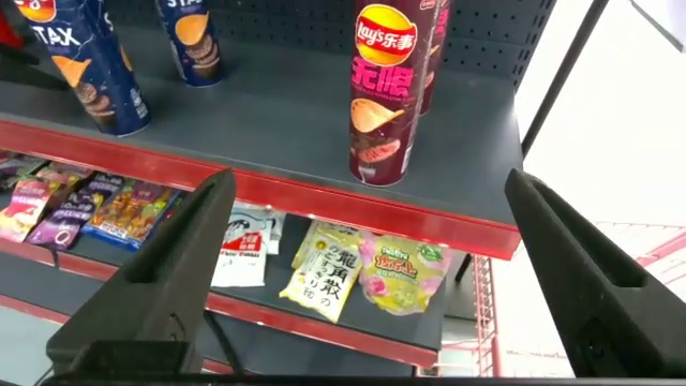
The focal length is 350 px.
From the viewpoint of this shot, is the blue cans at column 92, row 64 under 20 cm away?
No.
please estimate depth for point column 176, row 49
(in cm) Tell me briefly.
Depth: 47.5 cm.
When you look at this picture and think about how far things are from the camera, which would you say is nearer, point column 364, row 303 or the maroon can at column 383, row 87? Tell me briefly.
The maroon can at column 383, row 87, it seems.
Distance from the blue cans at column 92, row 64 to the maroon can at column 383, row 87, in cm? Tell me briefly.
Roughly 30.9 cm in a straight line.
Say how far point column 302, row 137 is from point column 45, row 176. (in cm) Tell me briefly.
Close to 86.6 cm.
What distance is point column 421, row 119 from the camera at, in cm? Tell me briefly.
It's about 46.0 cm away.
